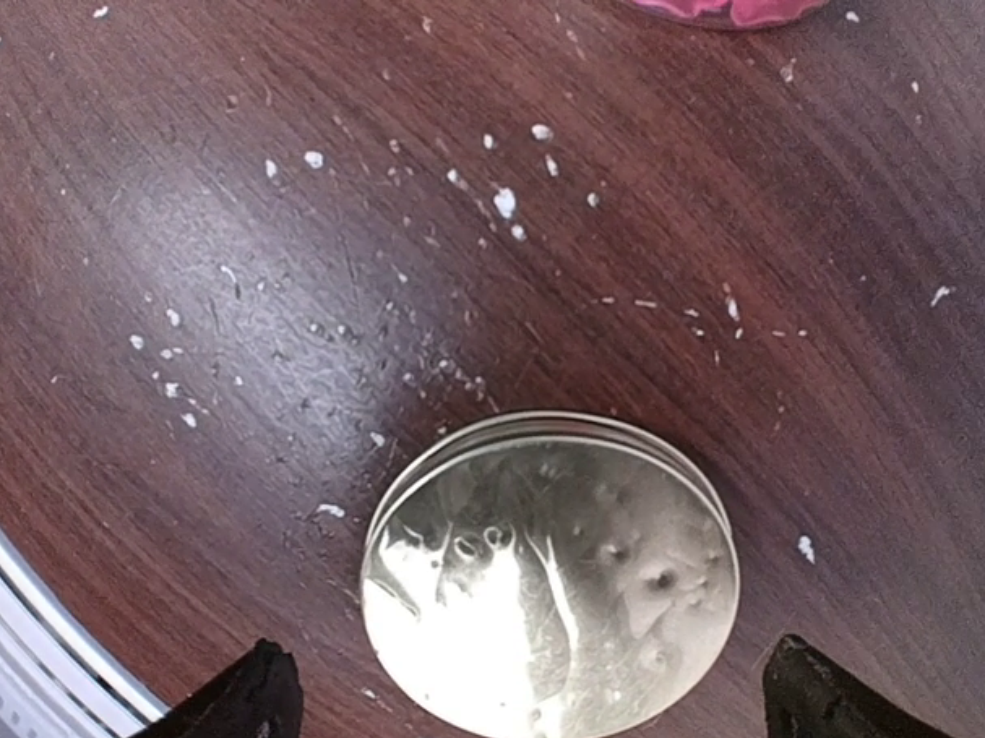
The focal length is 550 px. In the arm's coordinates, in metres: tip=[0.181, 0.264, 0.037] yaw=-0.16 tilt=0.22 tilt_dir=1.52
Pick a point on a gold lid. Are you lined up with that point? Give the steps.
Gold lid: pixel (549, 574)
Where the gripper would land: (531, 631)
Error right in the picture ≈ 0.004 m
Error up in the picture ≈ 0.014 m
Picture right, in the arm's axes = (cos(yaw), sin(yaw)) = (cos(-0.16), sin(-0.16)) = (0.987, -0.159)
Picture up, in the arm's axes = (-sin(yaw), cos(yaw)) = (0.159, 0.987)
Move = error right × picture right + error up × picture up = 0.004 × (0.987, -0.159) + 0.014 × (0.159, 0.987) = (0.006, 0.013) m
New position = tip + move = (0.181, 0.264) + (0.006, 0.013) = (0.187, 0.277) m
Length of the move = √(0.006² + 0.013²) = 0.014 m
Lined up (within 0.02 m)? 0.014 < 0.02, so yes
